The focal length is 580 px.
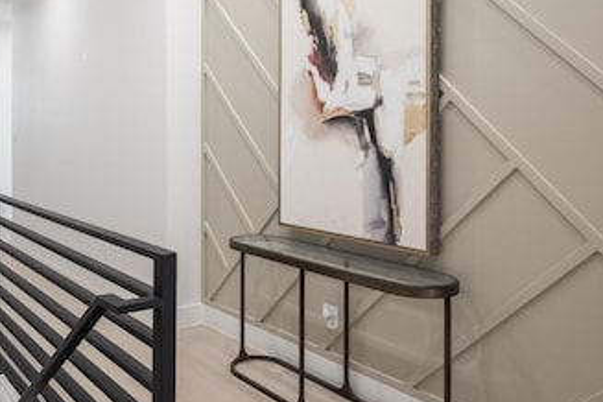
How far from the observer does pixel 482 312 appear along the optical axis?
7.71ft

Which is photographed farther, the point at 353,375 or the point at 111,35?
the point at 111,35

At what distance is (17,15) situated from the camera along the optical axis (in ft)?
18.2

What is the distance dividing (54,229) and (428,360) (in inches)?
136

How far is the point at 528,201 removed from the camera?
2.18 metres

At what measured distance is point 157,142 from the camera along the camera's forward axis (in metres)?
3.52

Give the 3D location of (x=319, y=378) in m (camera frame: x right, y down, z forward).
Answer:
(0.07, 0.84, 2.96)

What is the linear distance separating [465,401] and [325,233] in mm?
877

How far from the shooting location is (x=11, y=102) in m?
6.14

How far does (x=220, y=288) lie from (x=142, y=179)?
2.80 ft

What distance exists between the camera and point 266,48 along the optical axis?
124 inches

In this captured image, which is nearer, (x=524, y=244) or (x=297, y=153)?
(x=524, y=244)

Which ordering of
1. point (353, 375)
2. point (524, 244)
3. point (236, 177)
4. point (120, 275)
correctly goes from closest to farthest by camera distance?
1. point (120, 275)
2. point (524, 244)
3. point (353, 375)
4. point (236, 177)

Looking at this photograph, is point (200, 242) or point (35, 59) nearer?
point (200, 242)

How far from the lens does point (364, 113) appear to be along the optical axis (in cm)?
260

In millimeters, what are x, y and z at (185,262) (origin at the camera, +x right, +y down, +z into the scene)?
(-733, 379, 3610)

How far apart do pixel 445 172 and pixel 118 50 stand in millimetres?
2507

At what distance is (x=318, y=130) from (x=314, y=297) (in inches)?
33.1

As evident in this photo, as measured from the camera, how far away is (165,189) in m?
3.49

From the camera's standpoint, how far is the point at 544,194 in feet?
6.96

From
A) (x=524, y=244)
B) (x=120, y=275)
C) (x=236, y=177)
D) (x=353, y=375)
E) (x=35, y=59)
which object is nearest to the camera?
(x=120, y=275)

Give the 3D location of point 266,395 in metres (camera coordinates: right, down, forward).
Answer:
(-0.18, 0.89, 2.82)

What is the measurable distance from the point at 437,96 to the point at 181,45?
1763 mm
